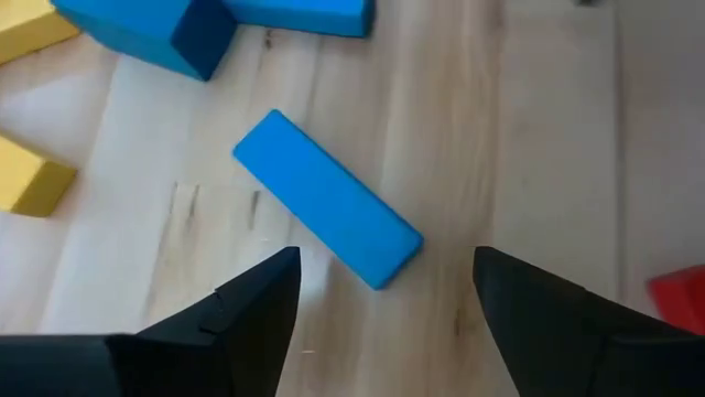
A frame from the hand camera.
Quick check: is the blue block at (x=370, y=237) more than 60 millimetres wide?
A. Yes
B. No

B. No

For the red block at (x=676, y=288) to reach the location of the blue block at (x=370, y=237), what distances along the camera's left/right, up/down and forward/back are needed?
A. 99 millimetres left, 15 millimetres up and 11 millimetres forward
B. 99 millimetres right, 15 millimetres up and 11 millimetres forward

A. 99 millimetres left, 15 millimetres up and 11 millimetres forward

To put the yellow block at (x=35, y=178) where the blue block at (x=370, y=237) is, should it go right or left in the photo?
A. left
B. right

B. right

